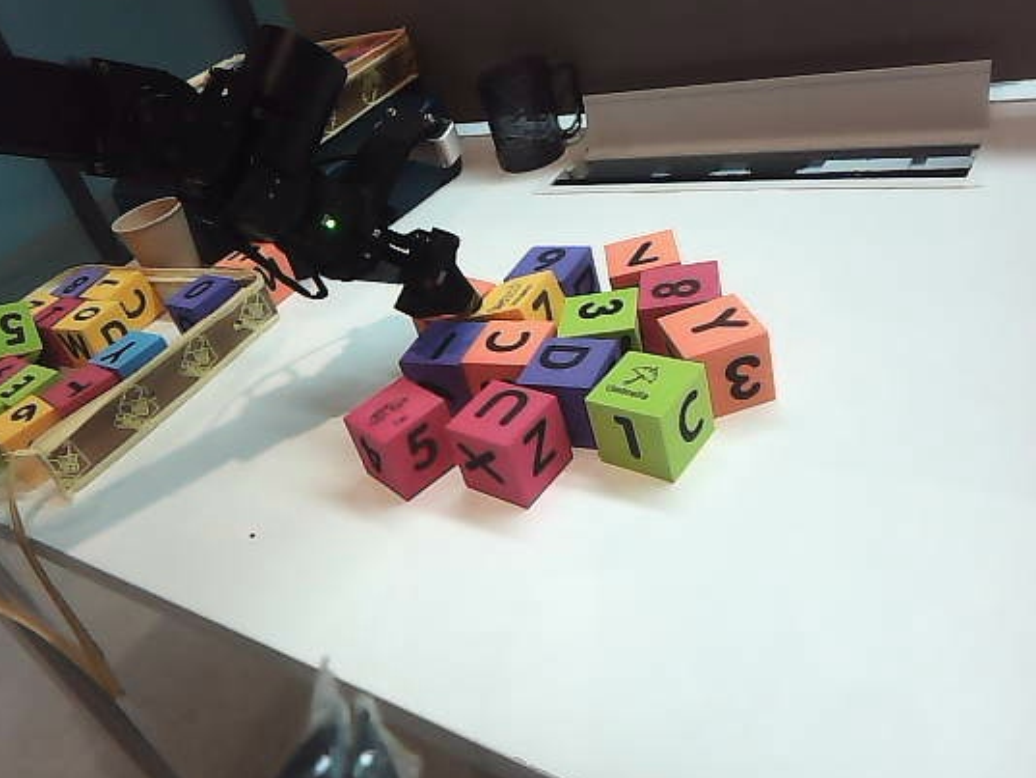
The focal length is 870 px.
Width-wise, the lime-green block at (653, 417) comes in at 8 centimetres.
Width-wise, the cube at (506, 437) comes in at 8 centimetres.
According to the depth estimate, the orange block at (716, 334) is 52 centimetres from the camera.
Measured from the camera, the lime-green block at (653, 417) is 49 centimetres away.
